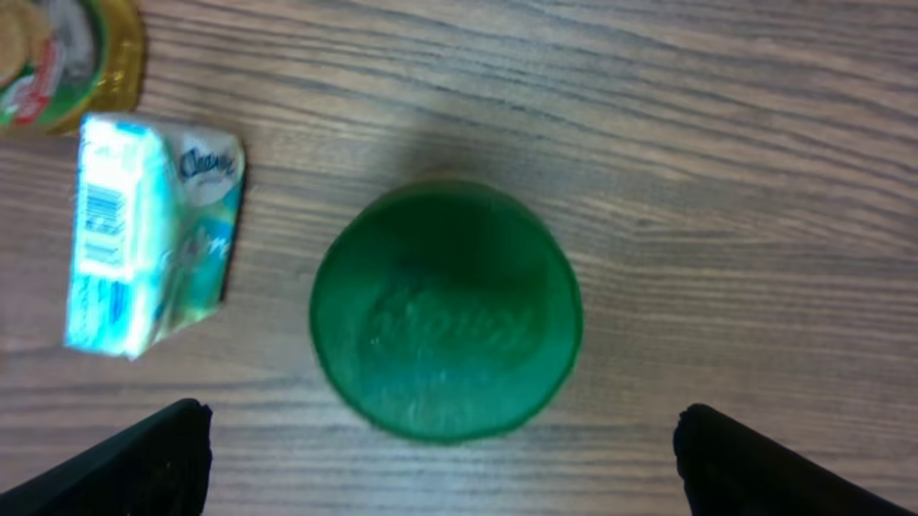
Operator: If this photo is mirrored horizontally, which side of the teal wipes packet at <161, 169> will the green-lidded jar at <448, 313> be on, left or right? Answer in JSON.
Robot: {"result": "left"}
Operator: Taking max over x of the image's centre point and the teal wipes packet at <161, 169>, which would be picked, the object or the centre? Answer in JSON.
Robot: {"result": "the centre"}
